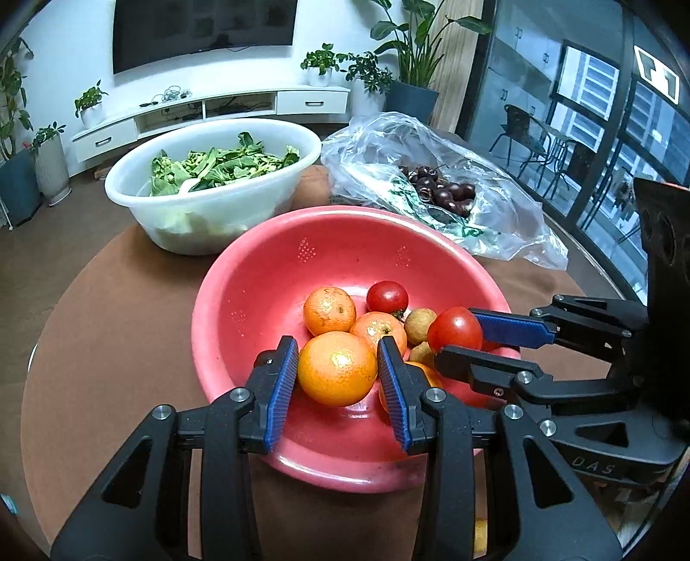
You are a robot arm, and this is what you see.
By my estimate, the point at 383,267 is 0.219 meters from the camera.
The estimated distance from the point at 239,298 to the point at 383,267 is 0.119 meters.
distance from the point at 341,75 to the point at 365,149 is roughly 1.977 meters
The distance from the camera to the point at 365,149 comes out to 0.263 meters.
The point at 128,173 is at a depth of 0.206 meters.
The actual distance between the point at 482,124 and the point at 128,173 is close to 2.983 meters.
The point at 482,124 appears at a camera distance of 2.130 meters.
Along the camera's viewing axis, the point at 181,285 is 0.210 meters out.
